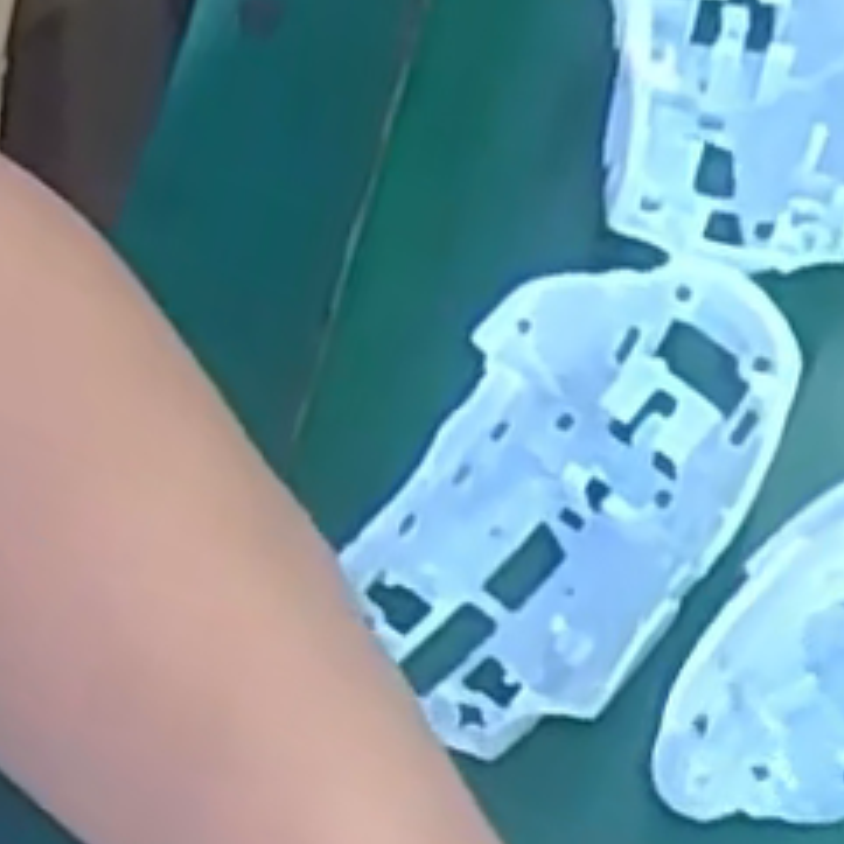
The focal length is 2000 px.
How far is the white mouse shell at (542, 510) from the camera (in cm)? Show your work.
Edge pixels: (734, 269), (449, 748)
Real size ≈ 12.2 cm
Apparent size = √((734 − 449)² + (748 − 269)²) = 557 px
Depth = focal length × real size ÷ apparent size = 2000 × 12.2 ÷ 557 = 43.8 cm
